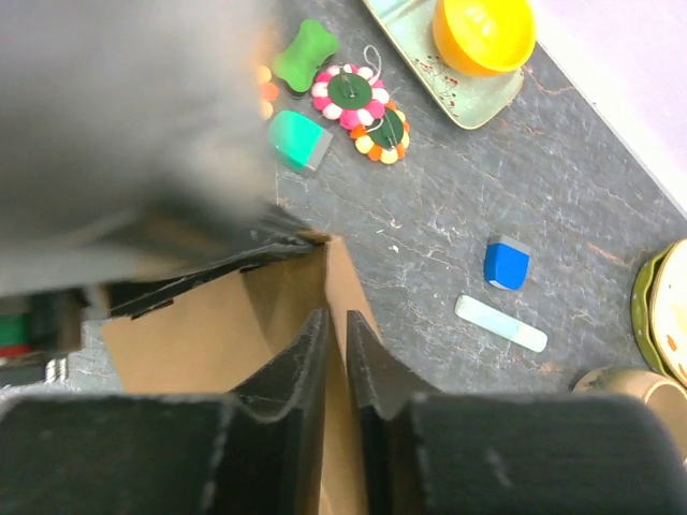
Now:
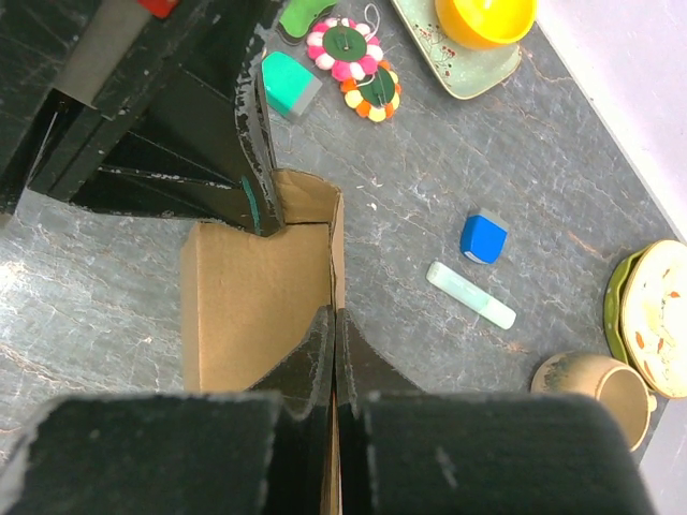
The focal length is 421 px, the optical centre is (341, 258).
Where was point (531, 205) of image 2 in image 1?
[549, 222]
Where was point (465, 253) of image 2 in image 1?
[490, 282]
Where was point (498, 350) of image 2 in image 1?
[533, 373]
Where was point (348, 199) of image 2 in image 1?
[369, 245]
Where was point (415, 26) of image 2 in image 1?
[416, 60]
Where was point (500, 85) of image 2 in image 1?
[506, 107]
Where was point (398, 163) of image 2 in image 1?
[414, 201]
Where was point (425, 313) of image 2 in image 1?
[458, 348]
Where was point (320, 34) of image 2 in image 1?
[324, 84]
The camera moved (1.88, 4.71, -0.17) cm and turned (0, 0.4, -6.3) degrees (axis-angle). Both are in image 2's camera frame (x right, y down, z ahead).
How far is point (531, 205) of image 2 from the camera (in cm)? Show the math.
Same point in image 1: (549, 222)
Lens distortion: small
With the camera's turn undone = (549, 222) rotated by (0, -0.4, 6.3) degrees = (548, 245)
Parallax in y = 245 - 205 = 40 px
Pixels from centre = 245 - 258 = -13 px
Depth = (focal length * move down - pixels from centre * move ahead) / parallax = (421 * 4.71 - (-13) * (-0.17)) / 40 = (1982.91 - 2.21) / 40 = 1980.7 / 40 = 49.5 cm
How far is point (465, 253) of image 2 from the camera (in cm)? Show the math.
Same point in image 1: (490, 282)
Lens distortion: small
With the camera's turn undone = (490, 282) rotated by (0, -0.4, 6.3) degrees = (483, 298)
Parallax in y = 298 - 253 = 45 px
Pixels from centre = 298 - 258 = 40 px
Depth = (focal length * move down - pixels from centre * move ahead) / parallax = (421 * 4.71 - 40 * (-0.17)) / 45 = (1982.91 - (-6.8)) / 45 = 1989.71 / 45 = 44.2 cm
